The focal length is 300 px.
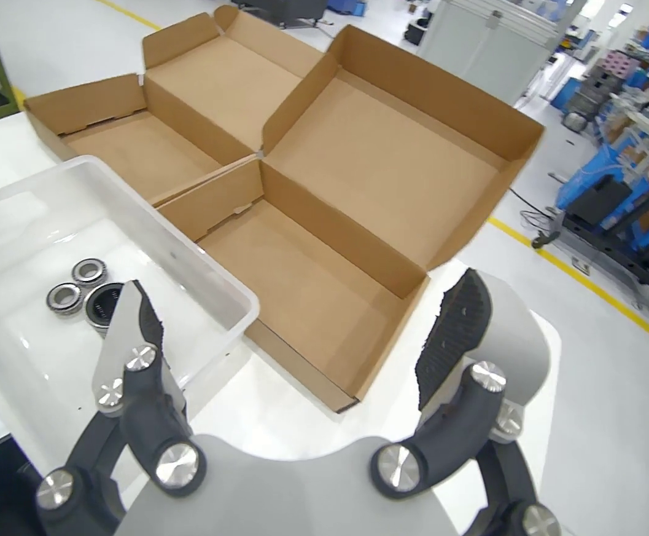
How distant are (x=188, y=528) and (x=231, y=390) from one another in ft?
0.980

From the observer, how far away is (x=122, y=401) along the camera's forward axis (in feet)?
0.239

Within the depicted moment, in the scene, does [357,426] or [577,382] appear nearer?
[357,426]

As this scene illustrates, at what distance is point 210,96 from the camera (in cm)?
50.5

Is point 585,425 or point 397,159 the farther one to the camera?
point 585,425

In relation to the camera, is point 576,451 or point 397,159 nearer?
point 397,159

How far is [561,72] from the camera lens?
3.732m

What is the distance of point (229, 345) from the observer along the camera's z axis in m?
0.269

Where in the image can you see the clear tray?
[212, 278]

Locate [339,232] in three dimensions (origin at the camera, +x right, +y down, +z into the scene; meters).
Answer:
(0.020, -0.055, 0.452)

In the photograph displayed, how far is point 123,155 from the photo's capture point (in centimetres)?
46.6

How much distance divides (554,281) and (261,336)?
6.301 ft

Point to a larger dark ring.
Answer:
(101, 304)

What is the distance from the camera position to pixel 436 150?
0.438 m

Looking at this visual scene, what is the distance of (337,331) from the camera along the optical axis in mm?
397

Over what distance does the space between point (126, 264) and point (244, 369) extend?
210 mm

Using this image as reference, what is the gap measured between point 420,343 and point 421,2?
6.103 metres

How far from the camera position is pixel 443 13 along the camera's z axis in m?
2.293

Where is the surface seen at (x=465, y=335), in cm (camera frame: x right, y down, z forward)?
(4.2, 2.0, 9.1)
